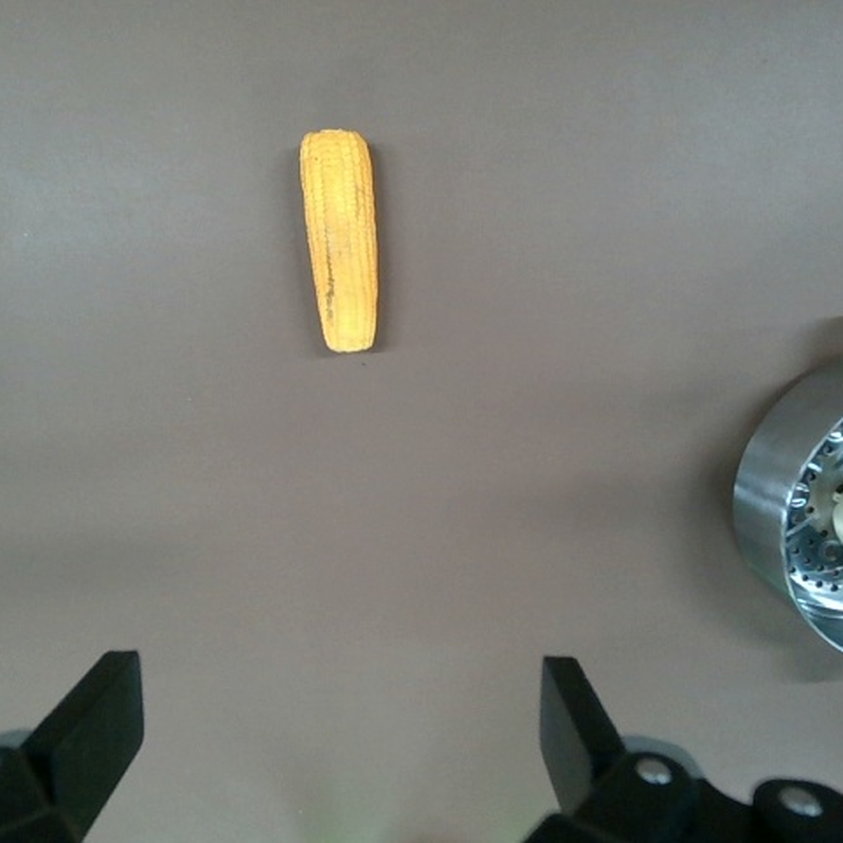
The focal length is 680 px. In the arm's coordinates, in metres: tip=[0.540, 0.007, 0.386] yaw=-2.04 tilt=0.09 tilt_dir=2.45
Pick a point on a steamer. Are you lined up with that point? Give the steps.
Steamer: at (782, 510)
Spot straight below the gripper: (383, 400)
Error right in the picture: about 0.284 m
Error up in the picture: about -0.069 m
Picture right, in the arm's axes = (cos(yaw), sin(yaw)) = (cos(-2.04), sin(-2.04)) = (-0.452, -0.892)
Picture up, in the arm's axes = (-sin(yaw), cos(yaw)) = (0.892, -0.452)
Move = error right * picture right + error up * picture up = 0.284 * (-0.452, -0.892) + (-0.069) * (0.892, -0.452) = (-0.190, -0.222) m
Goal = tip + move = (0.540, 0.007) + (-0.190, -0.222) = (0.350, -0.215) m
Distance to move = sqrt((-0.190)^2 + (-0.222)^2) = 0.292 m
Lined up (within 0.02 m)? 0.292 >= 0.02, so no
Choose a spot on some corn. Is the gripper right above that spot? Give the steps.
Corn: at (343, 239)
Spot straight below the gripper: (383, 400)
Error right in the picture: about -0.025 m
Error up in the picture: about 0.121 m
Picture right, in the arm's axes = (cos(yaw), sin(yaw)) = (cos(-2.04), sin(-2.04)) = (-0.452, -0.892)
Picture up, in the arm's axes = (-sin(yaw), cos(yaw)) = (0.892, -0.452)
Move = error right * picture right + error up * picture up = -0.025 * (-0.452, -0.892) + 0.121 * (0.892, -0.452) = (0.119, -0.032) m
Goal = tip + move = (0.540, 0.007) + (0.119, -0.032) = (0.659, -0.025) m
Distance to move = sqrt(0.119^2 + (-0.032)^2) = 0.123 m
Lined up (within 0.02 m)? 0.123 >= 0.02, so no
